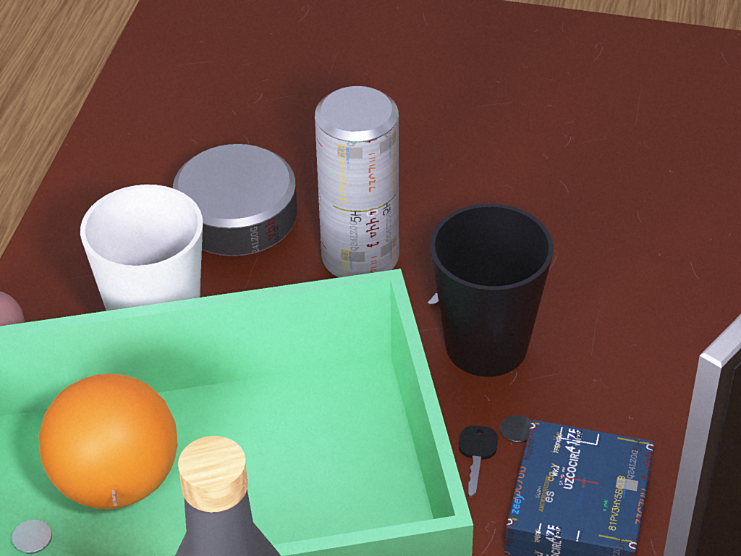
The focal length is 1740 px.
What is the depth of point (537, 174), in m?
1.254
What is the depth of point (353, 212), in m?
1.129
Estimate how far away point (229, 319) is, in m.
1.075
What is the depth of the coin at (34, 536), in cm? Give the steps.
True size ≈ 2.4 cm
Edges: (11, 536), (51, 536)
Size in pixels = 51 - 11 = 40 px
Distance = focal length · true size / size in pixels = 1740 · 2.4 / 40 = 104.4 cm
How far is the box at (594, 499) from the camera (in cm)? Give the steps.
True size ≈ 7.4 cm
Edges: (516, 486), (643, 508)
Size in pixels = √((643 - 516)² + (508 - 486)²) = 129 px
Distance = focal length · true size / size in pixels = 1740 · 7.4 / 129 = 99.8 cm
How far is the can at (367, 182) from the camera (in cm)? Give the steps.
True size ≈ 5.2 cm
Edges: (318, 182), (398, 182)
Size in pixels = 398 - 318 = 80 px
Distance = focal length · true size / size in pixels = 1740 · 5.2 / 80 = 113.1 cm
